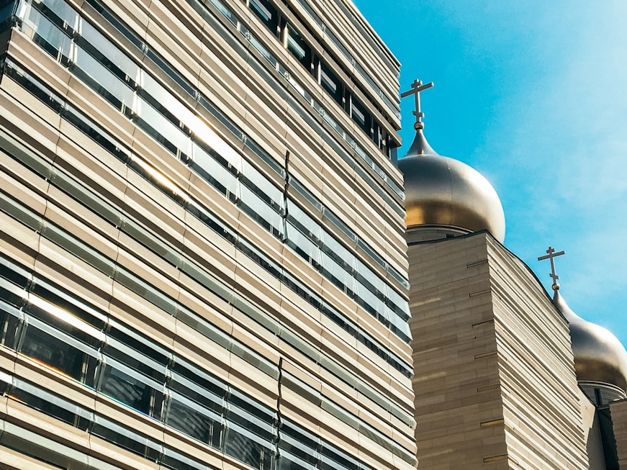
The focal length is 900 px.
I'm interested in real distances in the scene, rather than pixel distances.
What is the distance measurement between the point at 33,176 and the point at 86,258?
182 centimetres

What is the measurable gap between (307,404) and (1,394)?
372 inches

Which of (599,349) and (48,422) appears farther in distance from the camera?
(599,349)

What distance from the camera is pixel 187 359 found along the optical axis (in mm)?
18601

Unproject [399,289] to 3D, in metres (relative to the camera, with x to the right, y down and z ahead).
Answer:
(2.86, 1.82, 29.98)

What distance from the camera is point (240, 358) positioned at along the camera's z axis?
66.5 feet

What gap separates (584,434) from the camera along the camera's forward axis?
146 ft

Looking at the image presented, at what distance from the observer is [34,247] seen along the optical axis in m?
15.8

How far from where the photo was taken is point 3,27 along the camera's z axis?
16.9m

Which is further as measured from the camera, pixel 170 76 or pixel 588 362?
pixel 588 362

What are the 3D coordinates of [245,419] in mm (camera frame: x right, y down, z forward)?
(-1486, 4067, 19875)

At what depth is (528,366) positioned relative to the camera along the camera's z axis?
38.7m

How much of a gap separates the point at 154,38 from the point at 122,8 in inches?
41.9

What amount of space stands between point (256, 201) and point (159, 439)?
7.40 m

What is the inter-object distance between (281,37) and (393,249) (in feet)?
26.8

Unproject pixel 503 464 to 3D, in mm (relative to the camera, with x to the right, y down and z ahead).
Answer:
(7046, 8512, 33320)

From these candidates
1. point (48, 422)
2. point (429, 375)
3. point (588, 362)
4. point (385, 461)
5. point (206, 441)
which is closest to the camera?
point (48, 422)

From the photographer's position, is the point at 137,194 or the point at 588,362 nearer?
the point at 137,194

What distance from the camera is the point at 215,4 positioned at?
23313mm

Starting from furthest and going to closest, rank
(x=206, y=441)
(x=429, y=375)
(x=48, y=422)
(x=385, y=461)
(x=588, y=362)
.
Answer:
(x=588, y=362), (x=429, y=375), (x=385, y=461), (x=206, y=441), (x=48, y=422)

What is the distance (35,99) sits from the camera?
1671 centimetres

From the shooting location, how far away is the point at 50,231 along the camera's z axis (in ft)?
53.5

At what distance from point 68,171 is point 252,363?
6.36 m
